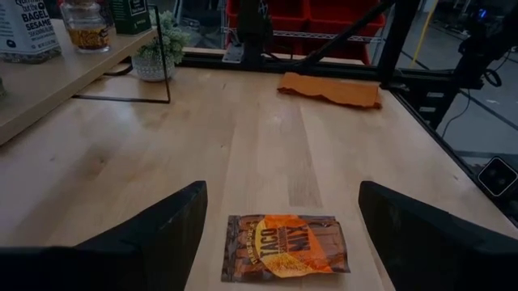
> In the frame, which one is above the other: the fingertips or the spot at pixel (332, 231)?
The fingertips appear above the spot at pixel (332, 231) in the frame.
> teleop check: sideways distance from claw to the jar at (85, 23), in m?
0.21m to the left, roughly.
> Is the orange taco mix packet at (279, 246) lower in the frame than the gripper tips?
Yes.
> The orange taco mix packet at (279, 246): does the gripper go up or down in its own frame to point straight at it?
Move the gripper down.
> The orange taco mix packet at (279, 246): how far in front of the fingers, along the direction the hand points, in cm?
13cm forward.
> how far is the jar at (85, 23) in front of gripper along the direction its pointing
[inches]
Looks like 9in.
